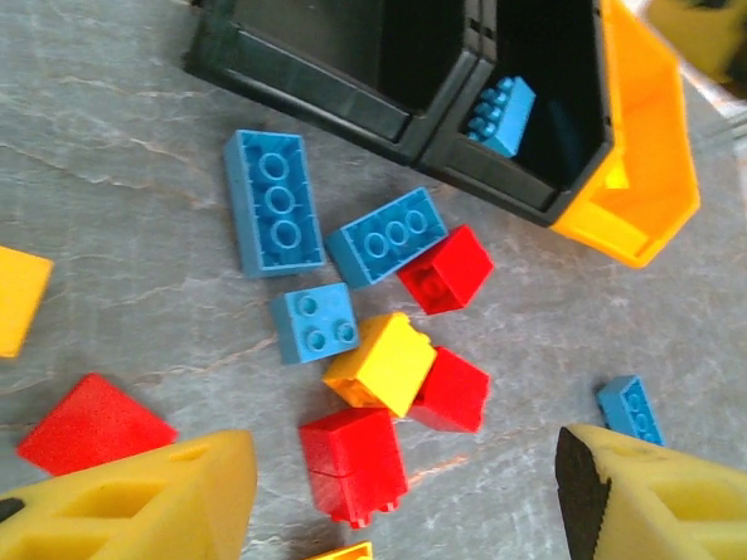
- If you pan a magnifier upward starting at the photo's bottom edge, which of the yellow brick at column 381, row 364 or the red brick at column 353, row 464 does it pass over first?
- The red brick.
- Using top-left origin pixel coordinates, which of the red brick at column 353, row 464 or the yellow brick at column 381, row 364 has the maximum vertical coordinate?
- The red brick.
